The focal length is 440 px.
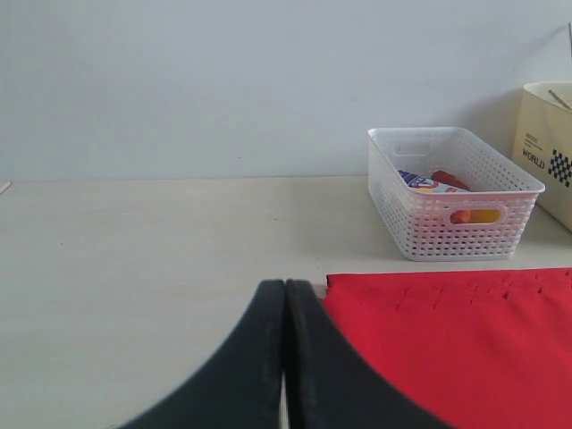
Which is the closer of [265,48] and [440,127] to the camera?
[265,48]

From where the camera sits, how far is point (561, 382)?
0.334 m

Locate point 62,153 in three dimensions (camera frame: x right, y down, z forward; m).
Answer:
(-0.323, -0.060, 0.644)

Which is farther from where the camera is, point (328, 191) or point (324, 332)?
point (328, 191)

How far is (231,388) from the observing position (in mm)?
68

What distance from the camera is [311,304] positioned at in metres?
0.100

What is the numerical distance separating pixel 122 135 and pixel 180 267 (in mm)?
258

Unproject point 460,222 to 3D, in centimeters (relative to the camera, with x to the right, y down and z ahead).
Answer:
(18.2, 2.9, 45.7)

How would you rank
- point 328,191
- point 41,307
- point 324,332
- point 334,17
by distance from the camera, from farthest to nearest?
1. point 328,191
2. point 334,17
3. point 41,307
4. point 324,332

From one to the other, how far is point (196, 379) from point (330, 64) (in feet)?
1.887

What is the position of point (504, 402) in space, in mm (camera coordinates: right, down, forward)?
(158, 149, 319)

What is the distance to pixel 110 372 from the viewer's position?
35.3cm

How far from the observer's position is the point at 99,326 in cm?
39.8

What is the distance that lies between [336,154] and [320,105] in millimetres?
82

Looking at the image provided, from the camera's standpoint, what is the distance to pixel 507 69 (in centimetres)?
61.9

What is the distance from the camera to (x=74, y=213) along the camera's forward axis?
58.2cm

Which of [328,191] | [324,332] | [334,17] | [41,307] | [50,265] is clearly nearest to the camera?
[324,332]

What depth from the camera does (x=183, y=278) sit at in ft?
1.504

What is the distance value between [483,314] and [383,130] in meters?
0.298

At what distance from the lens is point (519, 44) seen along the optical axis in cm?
60.3

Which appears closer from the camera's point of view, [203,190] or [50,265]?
[50,265]

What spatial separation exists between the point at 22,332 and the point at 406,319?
1.113ft

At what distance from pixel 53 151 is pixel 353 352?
665 millimetres
